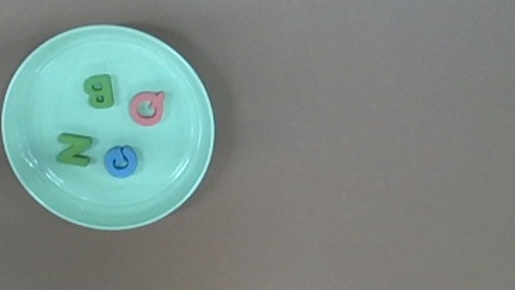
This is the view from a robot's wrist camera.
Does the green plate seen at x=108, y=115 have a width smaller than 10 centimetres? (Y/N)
N
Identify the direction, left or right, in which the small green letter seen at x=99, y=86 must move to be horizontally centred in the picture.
right
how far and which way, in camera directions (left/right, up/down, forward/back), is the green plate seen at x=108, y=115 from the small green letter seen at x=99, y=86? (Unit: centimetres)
0.7 centimetres right, 2.7 centimetres down and 0.8 centimetres forward
